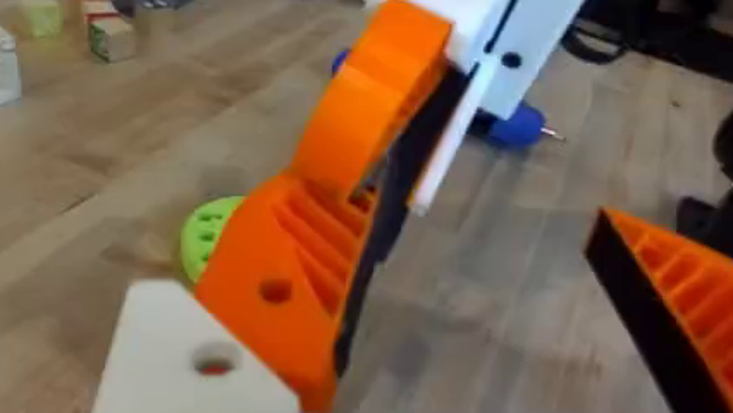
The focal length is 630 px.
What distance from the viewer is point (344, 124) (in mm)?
159

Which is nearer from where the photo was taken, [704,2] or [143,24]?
[143,24]

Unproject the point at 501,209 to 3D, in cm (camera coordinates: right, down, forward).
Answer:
(10.7, 0.2, 51.9)

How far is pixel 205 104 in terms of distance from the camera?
545mm

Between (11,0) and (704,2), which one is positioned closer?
(11,0)

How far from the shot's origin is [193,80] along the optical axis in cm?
57.5

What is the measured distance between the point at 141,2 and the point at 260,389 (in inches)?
24.62

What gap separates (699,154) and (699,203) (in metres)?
0.136

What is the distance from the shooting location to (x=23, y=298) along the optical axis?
33.3 cm

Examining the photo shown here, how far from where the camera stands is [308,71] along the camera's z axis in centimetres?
64.5

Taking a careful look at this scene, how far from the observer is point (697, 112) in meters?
0.784

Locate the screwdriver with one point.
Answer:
[510, 126]

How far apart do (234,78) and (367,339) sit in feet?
1.074

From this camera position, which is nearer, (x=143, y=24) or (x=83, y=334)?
(x=83, y=334)

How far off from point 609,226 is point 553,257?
12.66 inches

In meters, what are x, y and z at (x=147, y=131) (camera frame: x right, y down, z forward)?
(-0.177, -0.060, 0.490)

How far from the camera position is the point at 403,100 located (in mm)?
159

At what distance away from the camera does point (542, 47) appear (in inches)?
8.95
